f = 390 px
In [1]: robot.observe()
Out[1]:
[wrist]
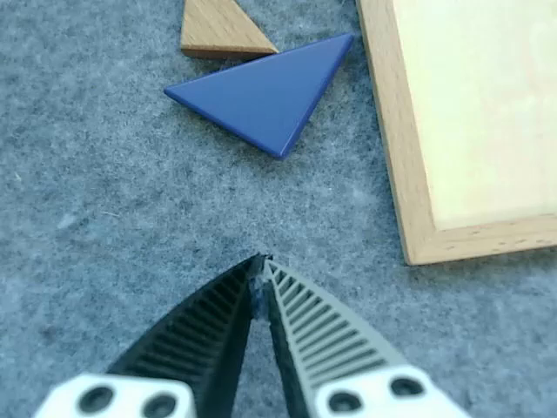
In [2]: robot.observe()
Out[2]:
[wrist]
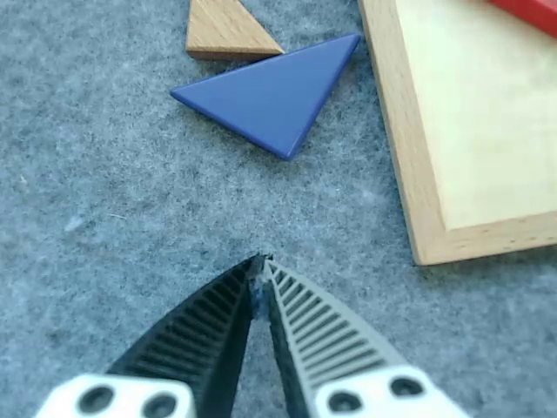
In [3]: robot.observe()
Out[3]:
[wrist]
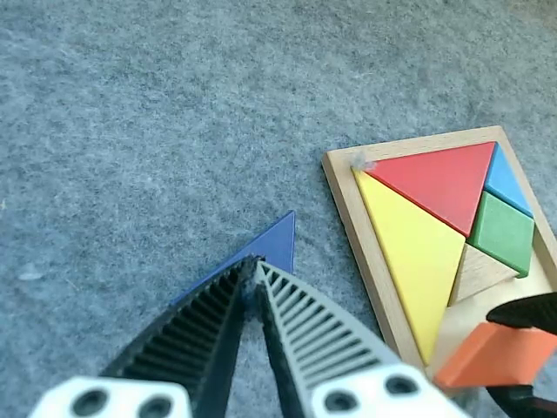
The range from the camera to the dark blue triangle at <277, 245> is 17 cm.
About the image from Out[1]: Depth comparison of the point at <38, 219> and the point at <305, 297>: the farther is the point at <38, 219>.
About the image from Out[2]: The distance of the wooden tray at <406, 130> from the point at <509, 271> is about 6 cm.
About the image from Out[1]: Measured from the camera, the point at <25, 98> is 15 cm away.
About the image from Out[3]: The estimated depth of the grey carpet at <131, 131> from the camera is 17 cm.
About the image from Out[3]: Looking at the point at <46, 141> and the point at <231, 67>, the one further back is the point at <231, 67>.
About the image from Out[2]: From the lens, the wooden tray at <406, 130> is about 12 cm away.
